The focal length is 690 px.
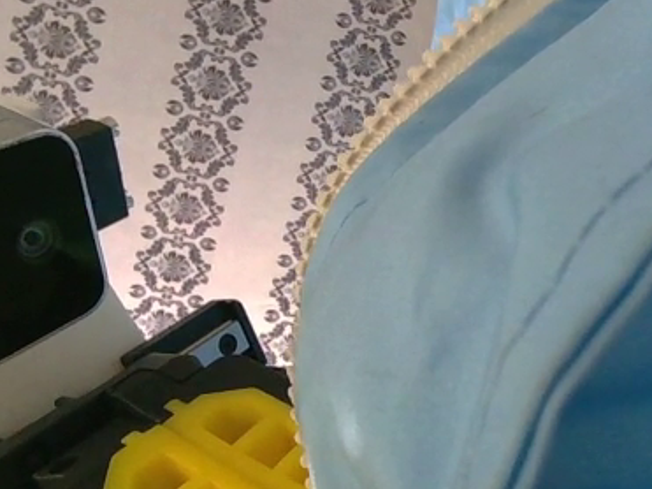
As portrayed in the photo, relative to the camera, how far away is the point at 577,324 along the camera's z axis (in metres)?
0.063

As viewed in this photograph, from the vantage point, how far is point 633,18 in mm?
82

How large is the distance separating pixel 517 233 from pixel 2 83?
0.650 m

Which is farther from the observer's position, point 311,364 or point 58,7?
point 58,7

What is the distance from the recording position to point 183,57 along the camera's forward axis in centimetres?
65.3

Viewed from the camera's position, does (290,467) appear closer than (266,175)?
Yes

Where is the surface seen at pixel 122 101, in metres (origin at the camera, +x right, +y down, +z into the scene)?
(-0.182, -0.128, 0.652)

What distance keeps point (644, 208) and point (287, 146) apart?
2.057 feet

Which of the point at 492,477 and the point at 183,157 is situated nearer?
the point at 492,477

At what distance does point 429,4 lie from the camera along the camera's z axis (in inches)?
26.61

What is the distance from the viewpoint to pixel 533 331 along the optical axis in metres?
0.066

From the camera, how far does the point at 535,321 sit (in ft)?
0.218

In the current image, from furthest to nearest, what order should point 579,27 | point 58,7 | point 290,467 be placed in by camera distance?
point 58,7 → point 290,467 → point 579,27

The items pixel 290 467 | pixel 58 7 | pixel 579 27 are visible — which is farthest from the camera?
pixel 58 7

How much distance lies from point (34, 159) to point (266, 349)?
590 mm

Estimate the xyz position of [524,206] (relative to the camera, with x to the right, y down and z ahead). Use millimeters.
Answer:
(22, -4, 76)

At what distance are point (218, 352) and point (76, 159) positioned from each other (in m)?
0.064

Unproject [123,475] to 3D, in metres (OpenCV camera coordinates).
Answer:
(-0.038, 0.043, 0.130)

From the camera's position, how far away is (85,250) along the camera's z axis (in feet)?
0.515

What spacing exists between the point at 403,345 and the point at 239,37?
0.618 metres

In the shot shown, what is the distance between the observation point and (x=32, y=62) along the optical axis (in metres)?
0.635

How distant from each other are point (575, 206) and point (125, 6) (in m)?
0.635

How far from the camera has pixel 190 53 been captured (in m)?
0.653
